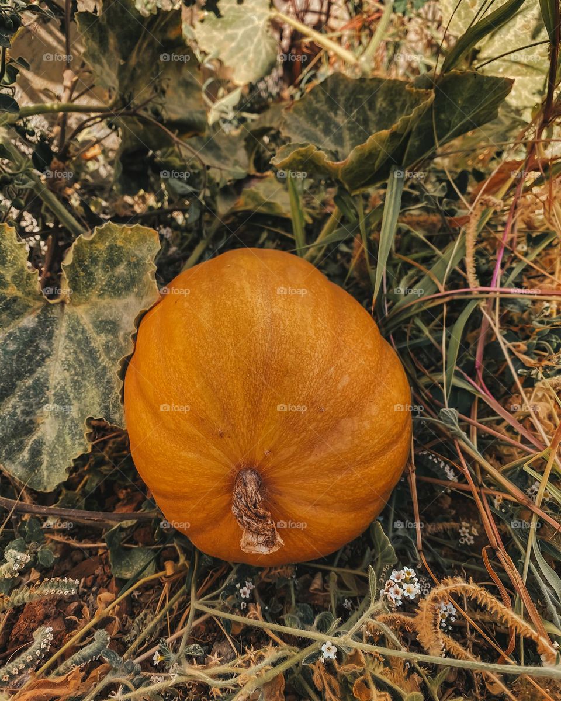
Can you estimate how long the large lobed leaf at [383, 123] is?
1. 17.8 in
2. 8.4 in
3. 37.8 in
2
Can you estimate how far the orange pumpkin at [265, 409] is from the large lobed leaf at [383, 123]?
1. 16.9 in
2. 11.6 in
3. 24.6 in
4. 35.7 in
2
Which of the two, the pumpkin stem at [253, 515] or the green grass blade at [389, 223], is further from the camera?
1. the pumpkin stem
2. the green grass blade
2
